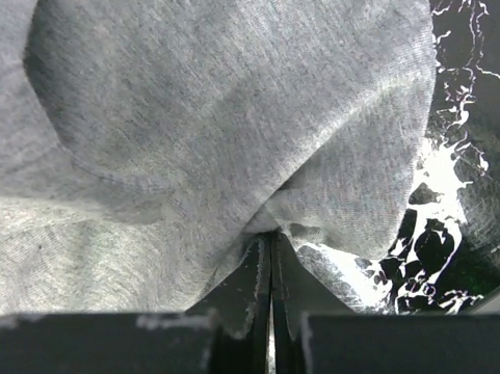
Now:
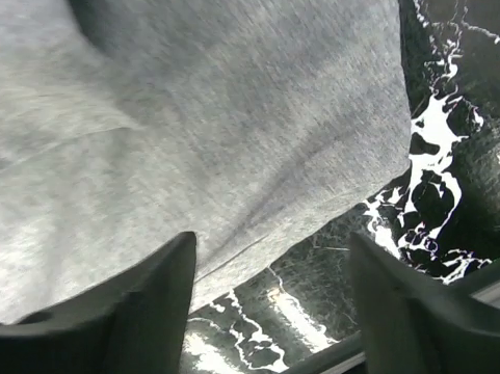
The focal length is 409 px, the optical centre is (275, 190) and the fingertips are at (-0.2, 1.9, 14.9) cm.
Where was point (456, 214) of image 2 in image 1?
[455, 257]
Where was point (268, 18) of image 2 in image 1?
[271, 69]
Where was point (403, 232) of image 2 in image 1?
[404, 281]
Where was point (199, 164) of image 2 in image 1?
[176, 243]
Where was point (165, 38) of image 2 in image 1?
[143, 97]
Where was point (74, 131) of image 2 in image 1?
[23, 224]
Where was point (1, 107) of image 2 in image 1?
out of view
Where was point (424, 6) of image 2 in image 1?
[441, 52]
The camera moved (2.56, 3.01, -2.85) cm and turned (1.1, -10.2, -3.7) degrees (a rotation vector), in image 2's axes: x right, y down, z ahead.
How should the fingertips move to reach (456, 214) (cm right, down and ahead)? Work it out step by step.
Same point in image 1: (455, 257)
Lens distortion: small
Corrected for the turn = (455, 257) rotated by (-1.1, 10.2, 3.7) degrees = (546, 288)
Shift in x = 546 - 456 = 90 px
Pixels from centre = 546 - 275 = 271 px
Depth = (focal length * move right - pixels from centre * move ahead) / shift = (409 * 2.56 - 271 * (-2.85)) / 90 = (1047.04 - (-772.35)) / 90 = 1819.39 / 90 = 20.2 cm
Right of the camera = (x - centre x) * depth / focal length = (456 - 275) * 20.2 / 409 = 8.9 cm
Down from the camera = (y - centre y) * depth / focal length = (214 - 190) * 20.2 / 409 = 1.2 cm
From the fingertips = (right, down, depth) - fingertips = (8.9, 1.2, 20.2) - (-0.2, 1.9, 14.9) = (9.1, -0.7, 5.3) cm
Between the fingers? no
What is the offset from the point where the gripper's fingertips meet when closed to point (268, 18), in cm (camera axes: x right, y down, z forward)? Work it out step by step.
Same point in image 1: (271, 69)
Lens distortion: small
Corrected for the turn = (271, 69) rotated by (-1.1, 10.2, 3.7) degrees = (352, 78)
Shift in x = 352 - 268 = 84 px
Pixels from centre = 352 - 275 = 77 px
Depth = (focal length * move right - pixels from centre * move ahead) / shift = (409 * 2.56 - 77 * (-2.85)) / 84 = (1047.04 - (-219.45)) / 84 = 1266.49 / 84 = 15.1 cm
Right of the camera = (x - centre x) * depth / focal length = (268 - 275) * 15.1 / 409 = -0.3 cm
Down from the camera = (y - centre y) * depth / focal length = (18 - 190) * 15.1 / 409 = -6.4 cm
From the fingertips = (right, down, depth) - fingertips = (-0.3, -6.4, 15.1) - (-0.2, 1.9, 14.9) = (-0.1, -8.3, 0.2) cm
Between the fingers? no
